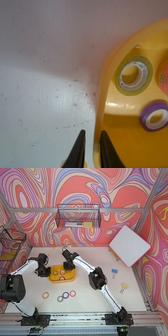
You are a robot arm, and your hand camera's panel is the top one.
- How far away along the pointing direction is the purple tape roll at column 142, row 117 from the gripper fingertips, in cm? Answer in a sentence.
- Only counting the approach direction, the purple tape roll at column 142, row 117 is forward of the fingertip plane by 5.3 centimeters.
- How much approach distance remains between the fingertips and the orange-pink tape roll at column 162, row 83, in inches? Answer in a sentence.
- Along where the gripper points, the separation between its tips and the orange-pink tape roll at column 162, row 83 is 2.0 inches.
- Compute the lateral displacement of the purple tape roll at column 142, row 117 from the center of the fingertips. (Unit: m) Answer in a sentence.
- Lining my fingers up with the purple tape roll at column 142, row 117 takes a sideways move of 0.086 meters to the right.
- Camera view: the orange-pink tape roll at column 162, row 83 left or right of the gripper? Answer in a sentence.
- With respect to the fingers, the orange-pink tape roll at column 162, row 83 is located on the right.
